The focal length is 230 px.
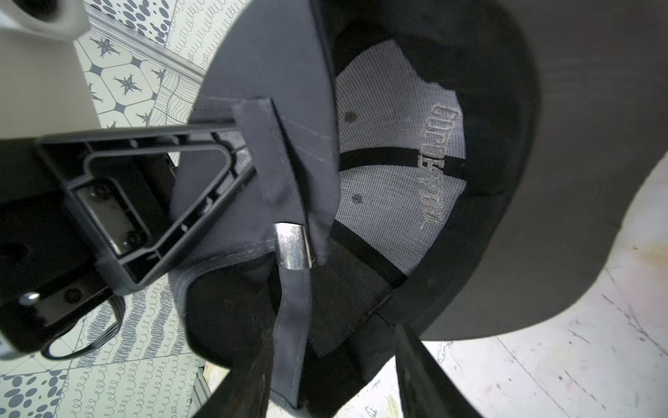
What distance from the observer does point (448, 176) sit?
17.2 cm

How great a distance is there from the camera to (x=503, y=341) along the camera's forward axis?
0.616ft

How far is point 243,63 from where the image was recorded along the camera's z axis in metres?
0.074

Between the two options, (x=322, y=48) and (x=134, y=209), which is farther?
(x=134, y=209)

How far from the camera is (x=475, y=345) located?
0.201 metres

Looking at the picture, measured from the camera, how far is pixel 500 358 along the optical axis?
18.8 cm

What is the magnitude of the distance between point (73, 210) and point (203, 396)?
0.697 m

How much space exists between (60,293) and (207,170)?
7.0 centimetres

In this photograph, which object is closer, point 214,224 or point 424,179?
point 214,224

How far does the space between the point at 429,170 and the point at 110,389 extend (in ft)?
2.583

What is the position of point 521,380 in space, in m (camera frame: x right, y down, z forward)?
(0.144, 0.124, 0.176)

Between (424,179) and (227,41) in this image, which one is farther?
(424,179)

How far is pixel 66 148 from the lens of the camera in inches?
3.45

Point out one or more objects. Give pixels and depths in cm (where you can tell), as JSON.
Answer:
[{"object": "grey strap", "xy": [289, 319]}, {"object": "silver buckle", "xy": [292, 246], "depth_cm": 9.5}]

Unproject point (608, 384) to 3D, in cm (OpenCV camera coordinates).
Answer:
(17.5, 10.6, 14.7)

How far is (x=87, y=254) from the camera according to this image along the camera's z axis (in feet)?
0.315

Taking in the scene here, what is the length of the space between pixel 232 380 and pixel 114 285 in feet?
0.245

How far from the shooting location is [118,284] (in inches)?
3.90
